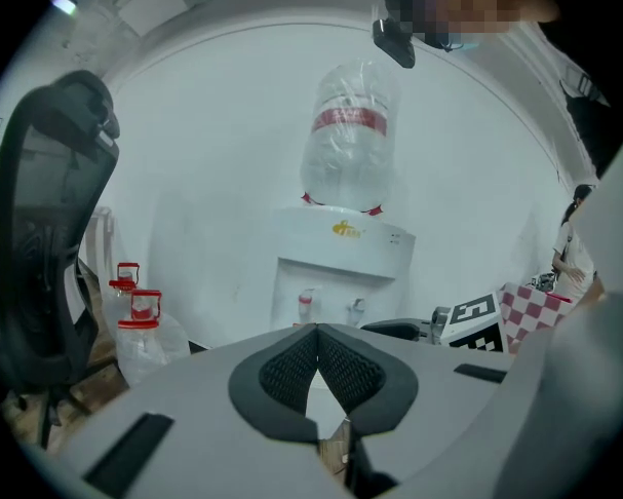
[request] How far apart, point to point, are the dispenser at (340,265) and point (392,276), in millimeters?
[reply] 109 millimeters or so.
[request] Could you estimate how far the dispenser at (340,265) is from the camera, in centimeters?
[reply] 28.0 centimeters.
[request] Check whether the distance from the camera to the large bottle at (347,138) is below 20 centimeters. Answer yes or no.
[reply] no
